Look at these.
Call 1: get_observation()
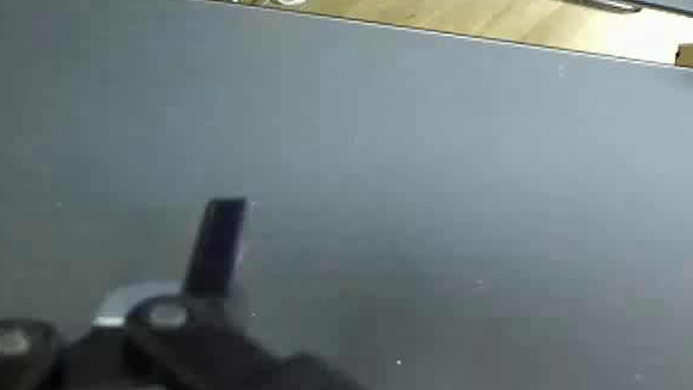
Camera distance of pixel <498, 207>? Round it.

21 inches

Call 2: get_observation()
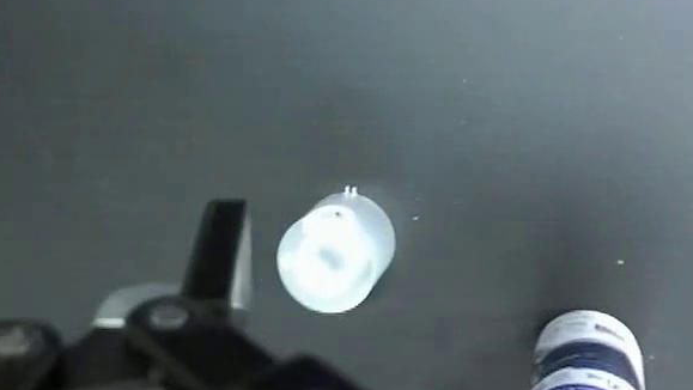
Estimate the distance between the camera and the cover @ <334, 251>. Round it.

20 inches

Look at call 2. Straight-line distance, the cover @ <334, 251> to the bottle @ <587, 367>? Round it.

6 inches

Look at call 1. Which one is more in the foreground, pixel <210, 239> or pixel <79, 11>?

Pixel <210, 239>

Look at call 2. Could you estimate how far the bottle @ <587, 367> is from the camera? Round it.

18 inches

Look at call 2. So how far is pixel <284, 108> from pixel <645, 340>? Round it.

10 inches

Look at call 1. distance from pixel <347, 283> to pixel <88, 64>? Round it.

9 inches

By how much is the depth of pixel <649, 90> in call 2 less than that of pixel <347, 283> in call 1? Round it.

3 inches

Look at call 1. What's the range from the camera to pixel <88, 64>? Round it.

22 inches

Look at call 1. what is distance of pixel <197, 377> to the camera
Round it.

4 inches

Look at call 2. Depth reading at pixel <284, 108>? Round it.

22 inches

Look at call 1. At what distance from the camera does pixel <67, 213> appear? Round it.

23 inches

